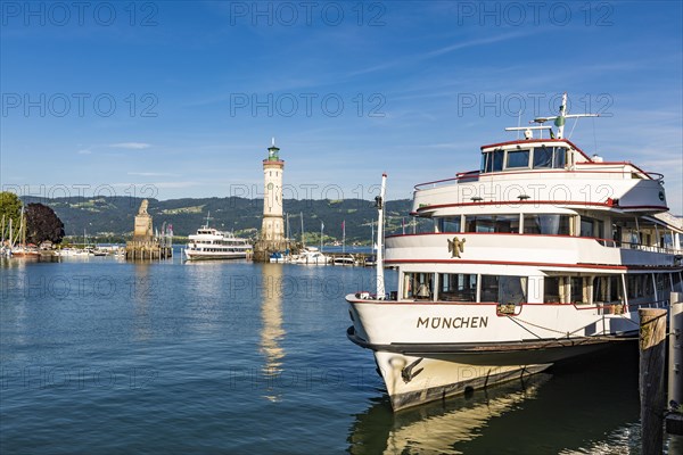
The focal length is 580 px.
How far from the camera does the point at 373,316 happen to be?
15633mm

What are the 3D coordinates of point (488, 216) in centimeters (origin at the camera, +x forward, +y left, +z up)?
(1917, -491, 36)

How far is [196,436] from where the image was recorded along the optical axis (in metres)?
15.5

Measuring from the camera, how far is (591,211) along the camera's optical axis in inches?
760

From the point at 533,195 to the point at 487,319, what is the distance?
5086 millimetres

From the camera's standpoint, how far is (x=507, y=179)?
1973cm

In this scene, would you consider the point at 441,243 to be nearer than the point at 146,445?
No

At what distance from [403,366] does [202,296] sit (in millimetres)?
41756

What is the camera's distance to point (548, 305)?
17219 mm

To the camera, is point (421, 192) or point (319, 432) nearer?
point (319, 432)

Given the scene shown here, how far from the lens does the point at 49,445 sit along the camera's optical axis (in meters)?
14.7

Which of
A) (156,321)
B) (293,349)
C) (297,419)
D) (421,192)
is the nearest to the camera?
(297,419)

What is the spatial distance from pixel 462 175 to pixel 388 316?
8591 millimetres

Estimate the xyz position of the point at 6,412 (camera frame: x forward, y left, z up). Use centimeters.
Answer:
(1723, 1004, -554)

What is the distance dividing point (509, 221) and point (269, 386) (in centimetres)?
1026

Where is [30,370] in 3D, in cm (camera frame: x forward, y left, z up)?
(2278, 1233, -566)

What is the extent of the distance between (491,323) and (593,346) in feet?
17.4

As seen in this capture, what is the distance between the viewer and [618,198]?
18.9 meters

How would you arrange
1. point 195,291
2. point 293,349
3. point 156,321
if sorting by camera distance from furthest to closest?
point 195,291 > point 156,321 > point 293,349

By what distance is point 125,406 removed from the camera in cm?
1798

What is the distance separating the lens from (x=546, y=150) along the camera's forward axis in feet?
66.6

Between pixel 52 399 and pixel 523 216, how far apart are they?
16.3 m

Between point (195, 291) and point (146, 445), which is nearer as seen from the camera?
point (146, 445)
